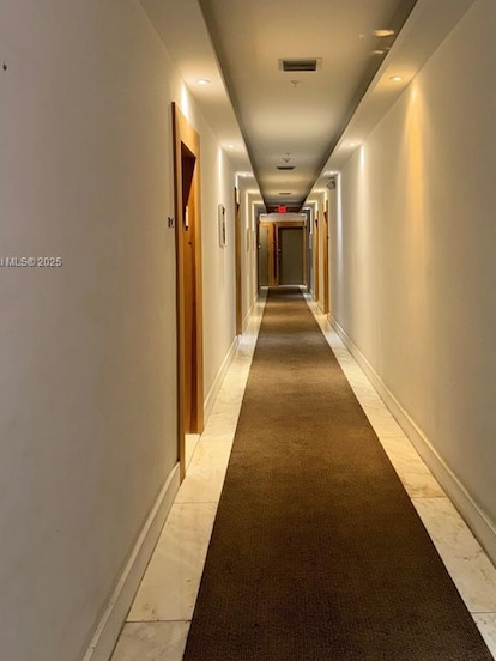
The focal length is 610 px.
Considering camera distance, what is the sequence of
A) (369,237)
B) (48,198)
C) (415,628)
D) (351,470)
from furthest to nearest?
(369,237) → (351,470) → (415,628) → (48,198)

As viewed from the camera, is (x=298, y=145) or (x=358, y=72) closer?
(x=358, y=72)

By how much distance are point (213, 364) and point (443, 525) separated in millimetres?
3049

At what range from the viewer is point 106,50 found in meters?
2.16

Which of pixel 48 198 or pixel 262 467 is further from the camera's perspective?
pixel 262 467

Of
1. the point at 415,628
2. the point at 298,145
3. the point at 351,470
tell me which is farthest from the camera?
the point at 298,145

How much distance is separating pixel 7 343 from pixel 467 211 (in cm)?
229

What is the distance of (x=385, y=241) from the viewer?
214 inches

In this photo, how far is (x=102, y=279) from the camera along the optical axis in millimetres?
2169

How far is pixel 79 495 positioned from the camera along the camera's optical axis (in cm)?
194

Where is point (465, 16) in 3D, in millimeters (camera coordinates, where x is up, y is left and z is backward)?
(1551, -1073, -2795)

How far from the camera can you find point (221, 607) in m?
2.50

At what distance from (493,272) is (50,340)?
6.13 ft

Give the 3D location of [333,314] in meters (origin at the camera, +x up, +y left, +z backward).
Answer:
(0.31, -1.57, -11.05)

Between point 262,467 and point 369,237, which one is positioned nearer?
point 262,467

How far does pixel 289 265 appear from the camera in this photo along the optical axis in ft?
73.9

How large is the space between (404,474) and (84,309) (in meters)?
2.54

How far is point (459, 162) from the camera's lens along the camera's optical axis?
9.90 ft

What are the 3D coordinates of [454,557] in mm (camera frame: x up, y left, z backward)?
(-1004, -926, -2787)

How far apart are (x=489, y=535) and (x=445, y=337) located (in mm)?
1142

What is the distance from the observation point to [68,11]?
177 centimetres

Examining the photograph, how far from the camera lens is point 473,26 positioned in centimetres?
269

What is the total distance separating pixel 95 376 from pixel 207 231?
347 centimetres
